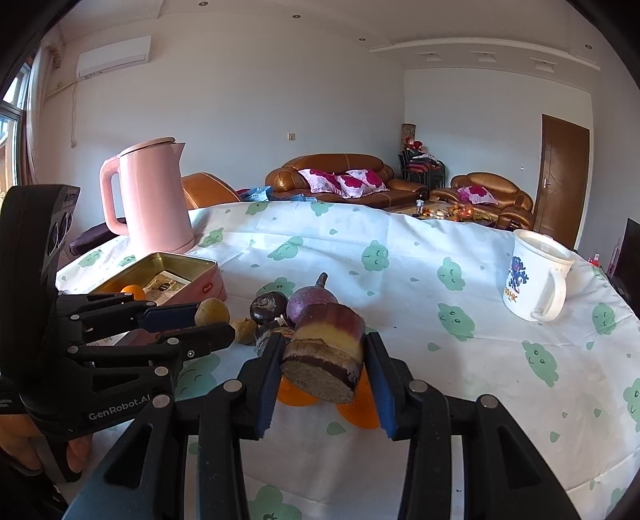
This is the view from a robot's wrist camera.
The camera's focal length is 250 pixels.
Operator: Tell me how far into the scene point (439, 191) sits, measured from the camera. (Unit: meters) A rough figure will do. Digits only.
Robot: 3.01
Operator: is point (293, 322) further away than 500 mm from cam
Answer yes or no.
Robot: No
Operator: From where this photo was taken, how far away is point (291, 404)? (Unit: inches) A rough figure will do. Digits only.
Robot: 6
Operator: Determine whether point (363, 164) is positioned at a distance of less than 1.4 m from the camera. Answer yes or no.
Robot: No
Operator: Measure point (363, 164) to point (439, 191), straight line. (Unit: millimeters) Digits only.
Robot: 1130
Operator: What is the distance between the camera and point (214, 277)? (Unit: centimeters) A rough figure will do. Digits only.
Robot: 26
